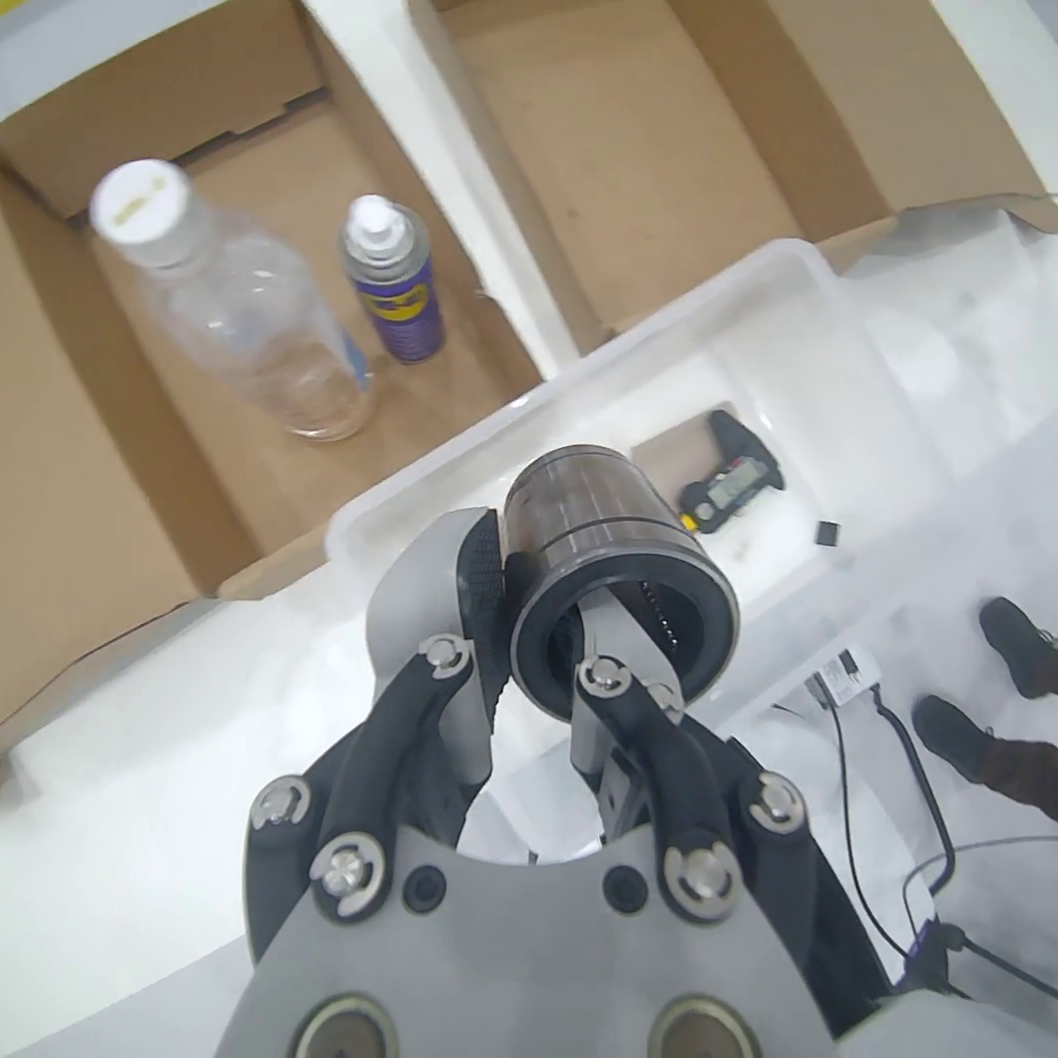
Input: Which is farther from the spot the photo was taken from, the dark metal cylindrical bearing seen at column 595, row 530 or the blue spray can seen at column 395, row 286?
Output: The blue spray can is further.
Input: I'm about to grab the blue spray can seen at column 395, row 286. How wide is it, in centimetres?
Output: Somewhere near 4.0 cm.
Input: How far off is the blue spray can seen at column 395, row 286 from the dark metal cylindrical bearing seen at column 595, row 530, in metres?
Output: That's roughly 0.191 m.
